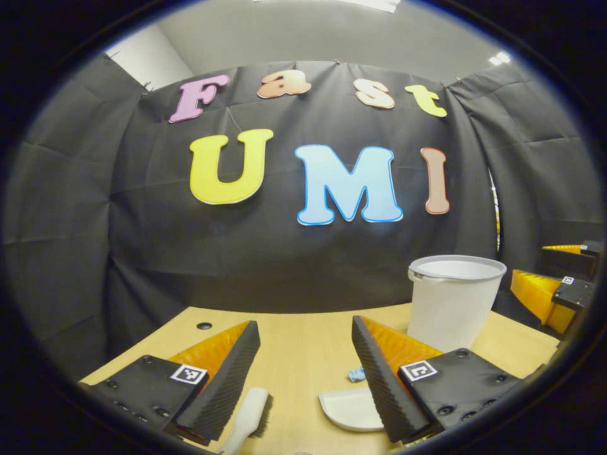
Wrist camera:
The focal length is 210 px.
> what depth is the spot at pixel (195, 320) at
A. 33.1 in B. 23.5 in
B
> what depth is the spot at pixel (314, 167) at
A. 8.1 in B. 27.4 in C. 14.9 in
B
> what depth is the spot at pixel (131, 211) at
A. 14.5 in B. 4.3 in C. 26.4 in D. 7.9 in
C
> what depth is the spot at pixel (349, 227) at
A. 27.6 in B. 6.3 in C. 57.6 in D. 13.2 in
A
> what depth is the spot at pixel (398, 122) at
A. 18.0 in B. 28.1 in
B
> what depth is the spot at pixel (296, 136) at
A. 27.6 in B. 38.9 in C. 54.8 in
A
